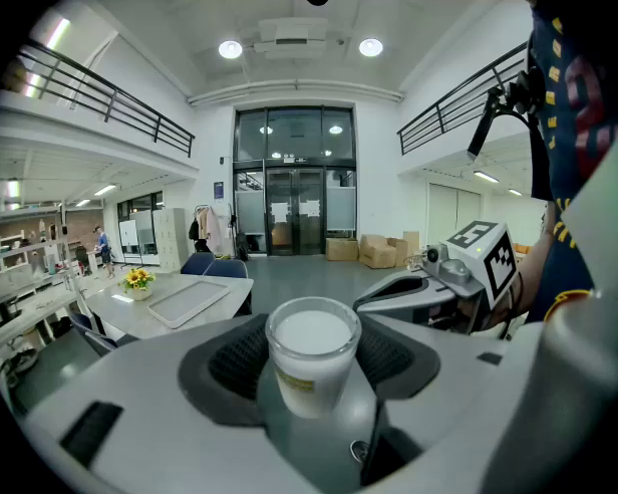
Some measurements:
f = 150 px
[request] Please give distance of the spot at 306,220 from the spot at 245,148. (in m) Number only.
[reply] 2.87
[request] What distance is the spot at 219,231 from the camera at in m? Number only.
[reply] 3.73
[request] camera to the spot at 251,128 distance pls
(in m) Number only.
[reply] 3.71
[request] what is distance of the spot at 393,136 to the camera
(in m) Number only.
[reply] 3.55
